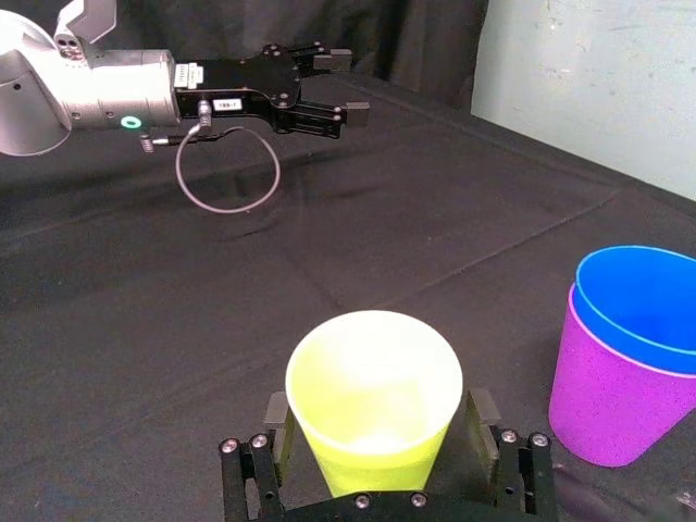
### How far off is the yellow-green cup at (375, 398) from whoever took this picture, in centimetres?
19.5 centimeters

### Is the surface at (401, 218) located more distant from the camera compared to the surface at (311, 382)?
Yep

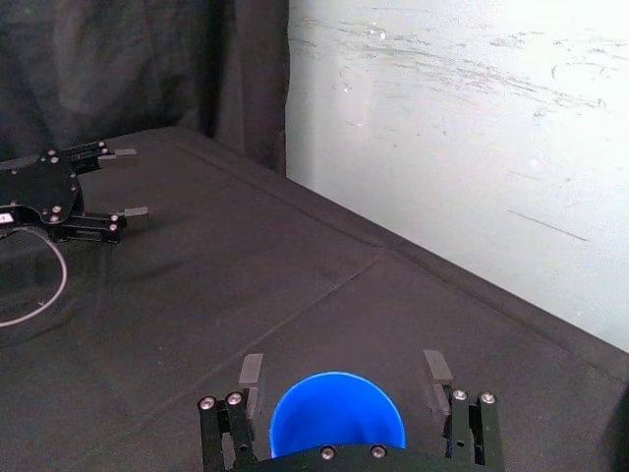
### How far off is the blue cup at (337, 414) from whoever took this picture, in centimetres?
22.6 centimeters

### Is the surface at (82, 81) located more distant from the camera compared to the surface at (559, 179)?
Yep

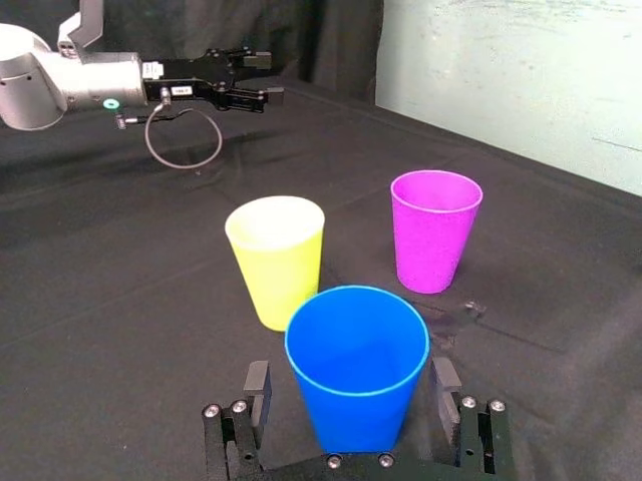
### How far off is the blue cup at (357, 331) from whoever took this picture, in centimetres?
21.4 centimeters

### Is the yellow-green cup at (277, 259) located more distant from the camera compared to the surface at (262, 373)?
Yep

